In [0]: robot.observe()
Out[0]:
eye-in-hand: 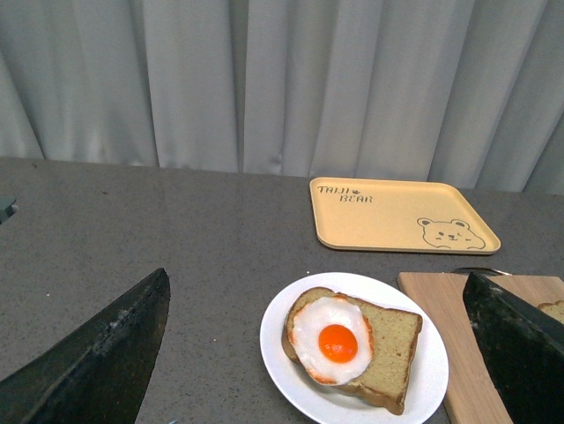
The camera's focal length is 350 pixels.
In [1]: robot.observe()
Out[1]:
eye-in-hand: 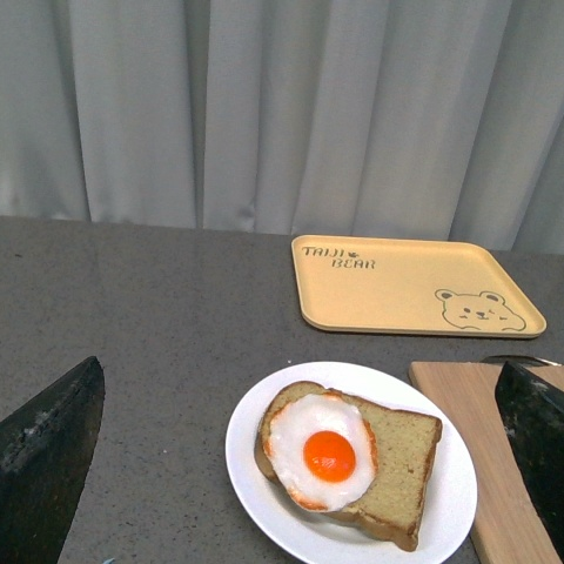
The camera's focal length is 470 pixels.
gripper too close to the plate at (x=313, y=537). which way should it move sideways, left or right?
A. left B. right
A. left
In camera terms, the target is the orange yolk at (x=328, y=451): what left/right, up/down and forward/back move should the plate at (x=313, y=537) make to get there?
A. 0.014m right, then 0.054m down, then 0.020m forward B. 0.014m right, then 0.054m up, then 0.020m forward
B. 0.014m right, then 0.054m up, then 0.020m forward
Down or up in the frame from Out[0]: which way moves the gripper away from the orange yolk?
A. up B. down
A. up
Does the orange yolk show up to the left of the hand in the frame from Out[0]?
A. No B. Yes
A. No
